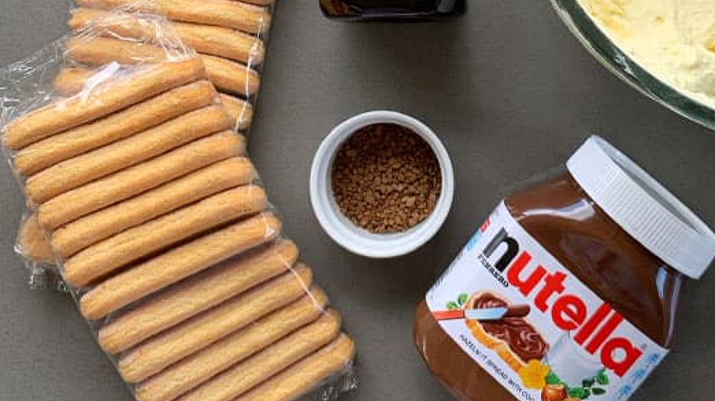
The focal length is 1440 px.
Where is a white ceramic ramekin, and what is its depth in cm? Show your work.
Position in the image: (345, 223)
Endpoints: (360, 112), (391, 257)
Size in the image = √((391 - 360)² + (257 - 112)²) = 148 px
Real size ≈ 7.3 cm
Depth = focal length · real size / size in the image = 1440 · 7.3 / 148 = 71.0 cm
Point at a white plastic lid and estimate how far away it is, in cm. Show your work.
Position in the image: (644, 207)
Endpoints: (578, 149), (708, 264)
Size in the image = √((708 - 578)² + (264 - 149)²) = 174 px
Real size ≈ 7.9 cm
Depth = focal length · real size / size in the image = 1440 · 7.9 / 174 = 65.4 cm
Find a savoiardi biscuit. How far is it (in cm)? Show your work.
Position in the image: (163, 234)
Endpoints: (62, 275), (265, 193)
Size in the image = √((265 - 62)² + (275 - 193)²) = 219 px
Real size ≈ 10.5 cm
Depth = focal length · real size / size in the image = 1440 · 10.5 / 219 = 69.0 cm
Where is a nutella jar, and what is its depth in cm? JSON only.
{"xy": [565, 300], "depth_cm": 65.7}
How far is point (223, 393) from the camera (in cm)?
70.3
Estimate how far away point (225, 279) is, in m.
0.702
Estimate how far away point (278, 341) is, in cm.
71.0
